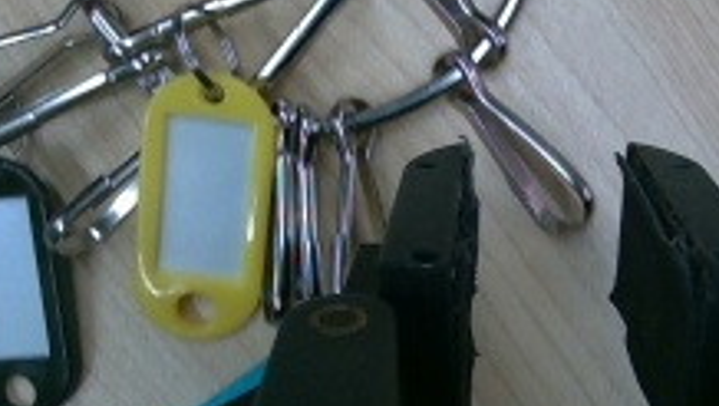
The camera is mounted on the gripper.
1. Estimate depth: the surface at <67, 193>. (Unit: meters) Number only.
0.138
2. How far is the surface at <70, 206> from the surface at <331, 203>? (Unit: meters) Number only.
0.045
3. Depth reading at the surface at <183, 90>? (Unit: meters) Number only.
0.123
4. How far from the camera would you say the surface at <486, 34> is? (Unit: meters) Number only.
0.127
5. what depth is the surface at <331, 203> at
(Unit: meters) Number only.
0.133
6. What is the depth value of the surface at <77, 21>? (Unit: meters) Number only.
0.136
